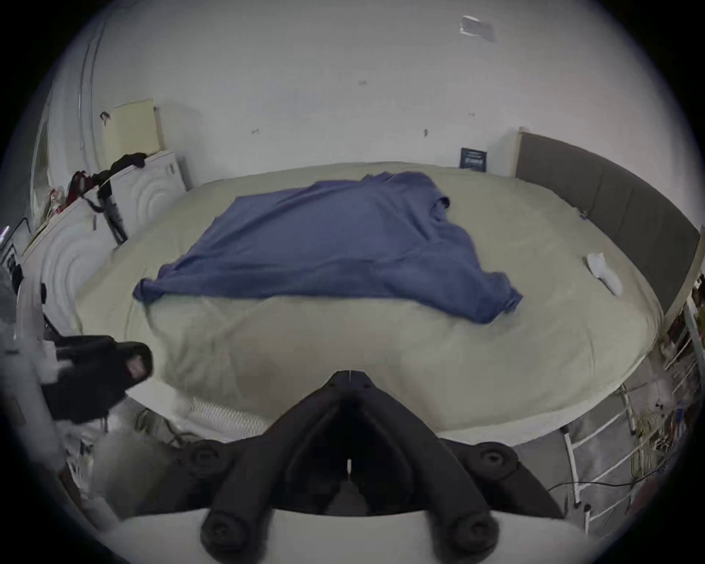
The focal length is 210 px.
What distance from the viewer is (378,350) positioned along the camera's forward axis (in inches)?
7.97

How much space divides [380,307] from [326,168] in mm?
891

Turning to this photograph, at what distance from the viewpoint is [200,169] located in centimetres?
106.0

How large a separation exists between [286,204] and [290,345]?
1.248 feet

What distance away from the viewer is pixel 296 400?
0.17 m

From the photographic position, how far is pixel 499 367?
0.577ft

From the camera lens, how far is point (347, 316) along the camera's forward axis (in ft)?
0.77

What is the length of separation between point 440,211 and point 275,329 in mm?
398

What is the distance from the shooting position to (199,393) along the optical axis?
163 mm

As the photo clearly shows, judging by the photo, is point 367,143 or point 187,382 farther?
point 367,143

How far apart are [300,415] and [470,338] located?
0.674 ft

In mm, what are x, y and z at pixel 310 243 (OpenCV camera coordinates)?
(-72, -68, 351)

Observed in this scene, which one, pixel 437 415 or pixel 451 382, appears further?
pixel 451 382

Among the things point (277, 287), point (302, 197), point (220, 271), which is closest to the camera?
point (277, 287)

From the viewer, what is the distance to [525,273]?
27.7 cm

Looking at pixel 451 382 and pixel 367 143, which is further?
pixel 367 143

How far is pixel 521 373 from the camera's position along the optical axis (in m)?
0.17

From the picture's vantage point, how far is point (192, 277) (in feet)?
0.90

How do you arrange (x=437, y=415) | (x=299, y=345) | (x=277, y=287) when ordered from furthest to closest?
(x=277, y=287), (x=299, y=345), (x=437, y=415)

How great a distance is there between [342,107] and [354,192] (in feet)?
2.48

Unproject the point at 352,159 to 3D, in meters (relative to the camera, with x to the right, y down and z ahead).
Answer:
(-0.002, -0.686, 1.041)

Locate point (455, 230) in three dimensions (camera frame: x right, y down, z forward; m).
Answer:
(0.183, -0.092, 0.337)
